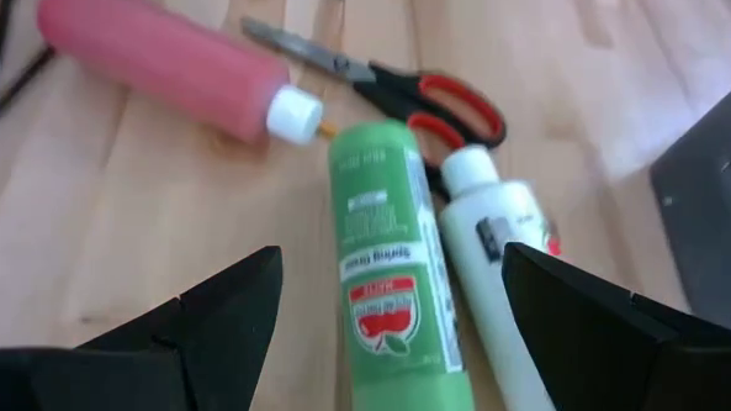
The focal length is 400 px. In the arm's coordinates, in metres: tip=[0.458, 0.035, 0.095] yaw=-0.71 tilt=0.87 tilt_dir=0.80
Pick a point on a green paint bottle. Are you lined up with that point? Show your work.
Green paint bottle: pixel (411, 381)
Where the gripper would land if lowered vertically: (380, 317)
Offset right in the picture ≈ 0.011 m
Offset up in the picture ≈ -0.024 m
Picture right, in the arm's axes = (cos(yaw), sin(yaw)) = (cos(-0.71), sin(-0.71)) = (0.758, -0.652)
Picture up, in the arm's axes = (-sin(yaw), cos(yaw)) = (0.652, 0.758)
Move = offset right × picture right + offset up × picture up = 0.011 × (0.758, -0.652) + (-0.024) × (0.652, 0.758) = (-0.007, -0.025) m
Goal = tip + move = (0.458, 0.035) + (-0.007, -0.025) = (0.451, 0.010) m
Distance to move = √((-0.007)² + (-0.025)²) = 0.026 m
Lined up (within 0.02 m)? 0.026 ≥ 0.02, so no
